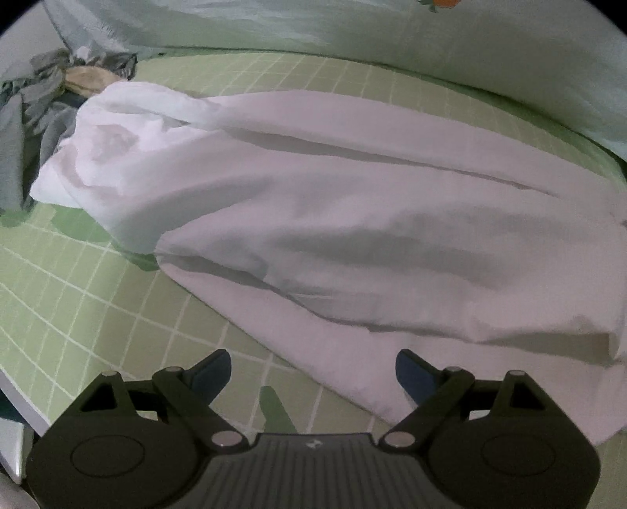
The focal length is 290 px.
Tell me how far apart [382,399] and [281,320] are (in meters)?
0.084

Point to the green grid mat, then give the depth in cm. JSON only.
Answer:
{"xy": [97, 297], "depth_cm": 20.7}

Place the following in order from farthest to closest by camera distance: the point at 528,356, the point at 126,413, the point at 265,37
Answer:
the point at 265,37
the point at 528,356
the point at 126,413

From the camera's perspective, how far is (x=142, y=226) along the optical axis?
18.7 centimetres

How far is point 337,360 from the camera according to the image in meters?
0.181

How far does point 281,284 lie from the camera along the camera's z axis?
195 mm

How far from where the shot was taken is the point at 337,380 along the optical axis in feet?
0.578

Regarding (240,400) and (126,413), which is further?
(240,400)

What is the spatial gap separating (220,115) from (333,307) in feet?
0.703

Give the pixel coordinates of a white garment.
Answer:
(352,220)

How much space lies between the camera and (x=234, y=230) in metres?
0.187

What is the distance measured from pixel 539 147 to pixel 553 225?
18.0cm

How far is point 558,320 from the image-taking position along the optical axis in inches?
6.68

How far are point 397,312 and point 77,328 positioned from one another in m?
0.270

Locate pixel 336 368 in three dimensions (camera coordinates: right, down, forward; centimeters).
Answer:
(1.5, 5.9, 17.9)

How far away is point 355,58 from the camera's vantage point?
13.77 inches

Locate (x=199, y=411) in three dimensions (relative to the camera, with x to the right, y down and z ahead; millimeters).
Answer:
(-31, 36, 68)

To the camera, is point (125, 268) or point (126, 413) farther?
point (125, 268)

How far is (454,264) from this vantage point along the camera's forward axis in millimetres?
193
